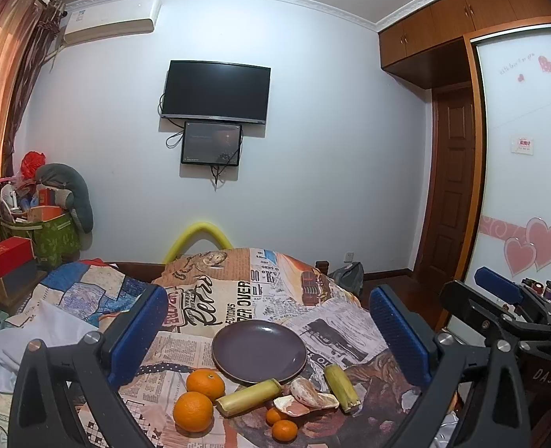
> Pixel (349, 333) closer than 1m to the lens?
yes
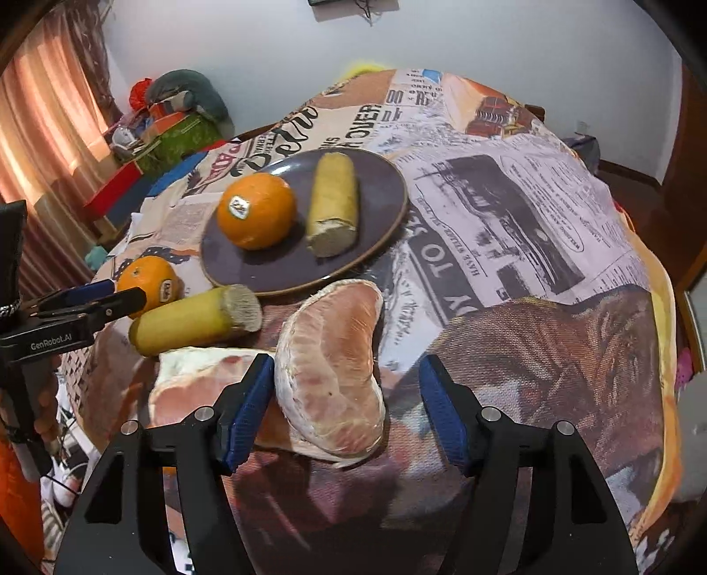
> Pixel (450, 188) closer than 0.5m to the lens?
yes
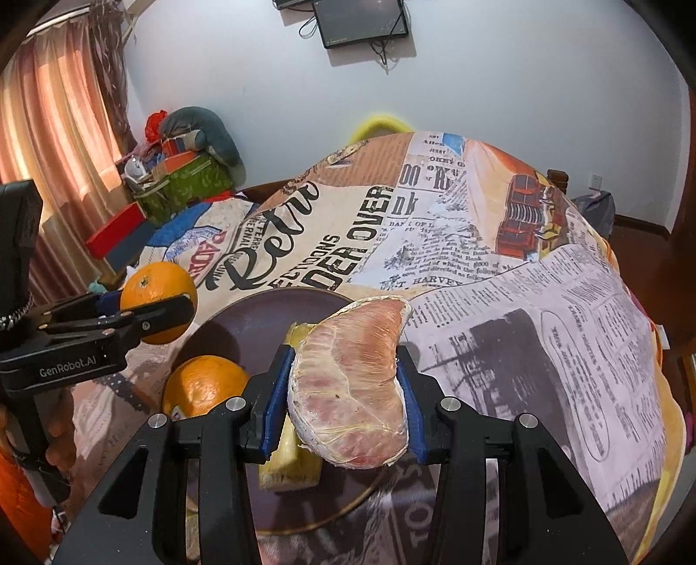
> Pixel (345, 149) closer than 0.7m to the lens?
yes
